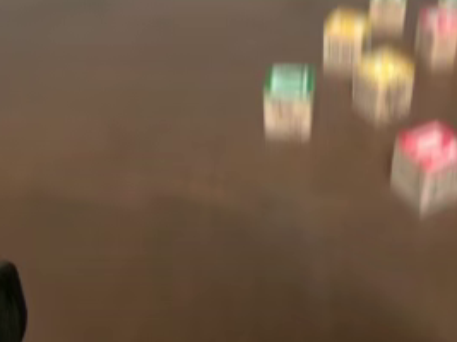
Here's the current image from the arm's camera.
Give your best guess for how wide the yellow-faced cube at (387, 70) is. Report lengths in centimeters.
That'd be about 4.0 cm.
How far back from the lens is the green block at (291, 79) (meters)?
That's 0.359 m.
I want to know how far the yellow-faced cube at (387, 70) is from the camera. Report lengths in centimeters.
Roughly 36.6 cm from the viewpoint.
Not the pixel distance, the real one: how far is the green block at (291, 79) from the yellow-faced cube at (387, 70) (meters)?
Estimated: 0.063 m.
